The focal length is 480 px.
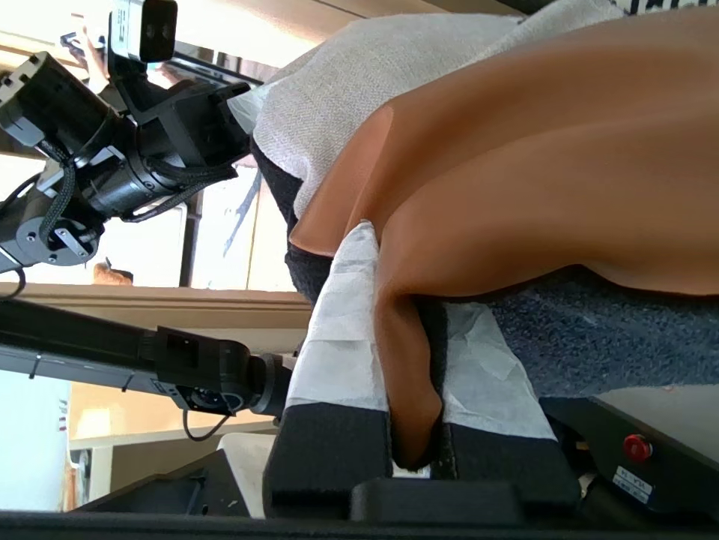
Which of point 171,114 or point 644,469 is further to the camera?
point 644,469

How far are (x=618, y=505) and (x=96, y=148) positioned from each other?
0.656 meters

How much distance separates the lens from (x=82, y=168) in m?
0.392

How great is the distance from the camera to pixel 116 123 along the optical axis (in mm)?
382

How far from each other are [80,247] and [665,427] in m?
0.609

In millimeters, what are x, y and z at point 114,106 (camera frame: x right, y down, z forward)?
(-202, -134, 390)

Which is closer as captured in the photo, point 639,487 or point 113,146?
point 113,146

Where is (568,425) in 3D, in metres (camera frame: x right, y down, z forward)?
(0.276, 0.205, 0.639)

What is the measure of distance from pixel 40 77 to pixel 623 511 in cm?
71.1

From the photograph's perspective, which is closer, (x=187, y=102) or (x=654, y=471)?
(x=187, y=102)

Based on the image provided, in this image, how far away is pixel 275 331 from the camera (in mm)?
1678

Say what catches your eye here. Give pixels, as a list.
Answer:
- cushion (578,151)

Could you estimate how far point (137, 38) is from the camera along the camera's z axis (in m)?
0.363

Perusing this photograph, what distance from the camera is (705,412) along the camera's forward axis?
47.8 cm

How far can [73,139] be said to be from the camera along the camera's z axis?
1.206 feet

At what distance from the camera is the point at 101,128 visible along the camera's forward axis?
373 mm

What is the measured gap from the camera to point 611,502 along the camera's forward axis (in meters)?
0.568

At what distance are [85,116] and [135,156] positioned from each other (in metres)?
0.045
